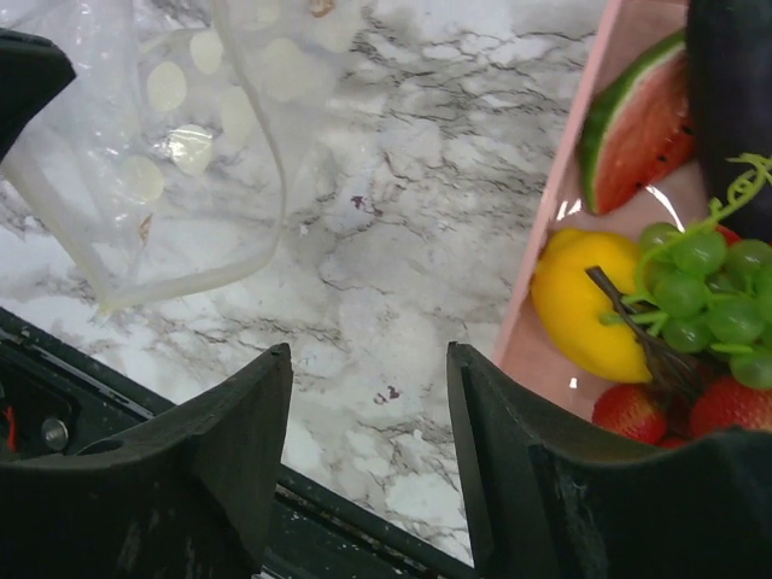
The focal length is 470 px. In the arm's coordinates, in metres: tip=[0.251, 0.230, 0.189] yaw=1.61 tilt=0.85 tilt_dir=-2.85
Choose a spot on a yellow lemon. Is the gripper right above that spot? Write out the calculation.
Yellow lemon: pixel (569, 302)
Spot straight below the gripper: (455, 307)
Gap right in the picture ≈ 0.067 m
Gap up in the picture ≈ 0.008 m
Picture right, in the arm's axes = (cos(yaw), sin(yaw)) = (cos(1.61), sin(1.61)) = (-0.039, 0.999)
Picture up, in the arm's axes = (-sin(yaw), cos(yaw)) = (-0.999, -0.039)
Move = gap right × picture right + gap up × picture up = 0.067 × (-0.039, 0.999) + 0.008 × (-0.999, -0.039) = (-0.011, 0.067) m
Target = tip + move = (0.251, 0.230) + (-0.011, 0.067) = (0.240, 0.297) m
Distance to move = √((-0.011)² + 0.067²) = 0.068 m
Lined up (within 0.02 m)? 0.068 ≥ 0.02, so no
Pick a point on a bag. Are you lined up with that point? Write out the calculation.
Bag: pixel (159, 165)
Spot straight below the gripper: (455, 307)
Gap right in the picture ≈ -0.232 m
Gap up in the picture ≈ 0.111 m
Picture right, in the arm's axes = (cos(yaw), sin(yaw)) = (cos(1.61), sin(1.61)) = (-0.039, 0.999)
Picture up, in the arm's axes = (-sin(yaw), cos(yaw)) = (-0.999, -0.039)
Move = gap right × picture right + gap up × picture up = -0.232 × (-0.039, 0.999) + 0.111 × (-0.999, -0.039) = (-0.102, -0.236) m
Target = tip + move = (0.251, 0.230) + (-0.102, -0.236) = (0.149, -0.006) m
Distance to move = √((-0.102)² + (-0.236)²) = 0.257 m
Lined up (within 0.02 m)? 0.257 ≥ 0.02, so no
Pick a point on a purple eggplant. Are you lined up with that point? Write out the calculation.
Purple eggplant: pixel (727, 30)
Spot straight below the gripper: (455, 307)
Gap right in the picture ≈ 0.127 m
Gap up in the picture ≈ 0.121 m
Picture right, in the arm's axes = (cos(yaw), sin(yaw)) = (cos(1.61), sin(1.61)) = (-0.039, 0.999)
Picture up, in the arm's axes = (-sin(yaw), cos(yaw)) = (-0.999, -0.039)
Move = gap right × picture right + gap up × picture up = 0.127 × (-0.039, 0.999) + 0.121 × (-0.999, -0.039) = (-0.126, 0.122) m
Target = tip + move = (0.251, 0.230) + (-0.126, 0.122) = (0.125, 0.352) m
Distance to move = √((-0.126)² + 0.122²) = 0.175 m
Lined up (within 0.02 m)? 0.175 ≥ 0.02, so no
